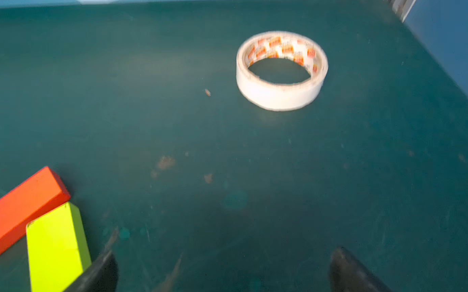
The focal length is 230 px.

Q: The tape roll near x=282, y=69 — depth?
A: 26.1 centimeters or so.
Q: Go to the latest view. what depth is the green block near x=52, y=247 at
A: Its depth is about 14.7 centimeters.
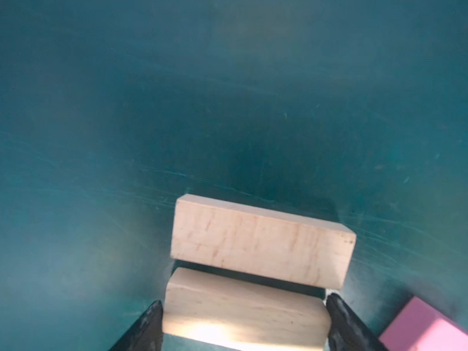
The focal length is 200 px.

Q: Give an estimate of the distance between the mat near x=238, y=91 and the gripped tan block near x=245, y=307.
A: It's about 8.8 centimeters.
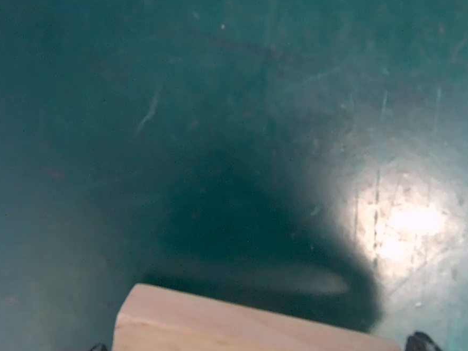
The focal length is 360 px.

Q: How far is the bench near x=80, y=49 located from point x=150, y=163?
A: It's about 3.3 centimeters.
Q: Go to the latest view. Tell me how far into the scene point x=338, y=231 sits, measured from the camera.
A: Looks like 10.2 centimeters.
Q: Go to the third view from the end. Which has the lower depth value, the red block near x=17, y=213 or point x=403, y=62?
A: the red block near x=17, y=213
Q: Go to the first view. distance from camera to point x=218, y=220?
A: The depth is 17.3 centimeters.
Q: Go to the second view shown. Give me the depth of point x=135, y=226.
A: Its depth is about 10.1 centimeters.
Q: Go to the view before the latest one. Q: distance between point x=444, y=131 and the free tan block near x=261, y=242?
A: Approximately 9.3 centimeters.
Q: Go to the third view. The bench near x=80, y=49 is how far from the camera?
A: I'd estimate 9.1 centimeters.
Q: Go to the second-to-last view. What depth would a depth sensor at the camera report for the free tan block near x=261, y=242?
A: It's about 7.8 centimeters away.
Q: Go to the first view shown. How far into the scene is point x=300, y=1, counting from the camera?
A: Approximately 34.7 centimeters.
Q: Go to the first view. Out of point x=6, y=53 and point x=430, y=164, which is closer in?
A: Point x=430, y=164 is nearer the lens.
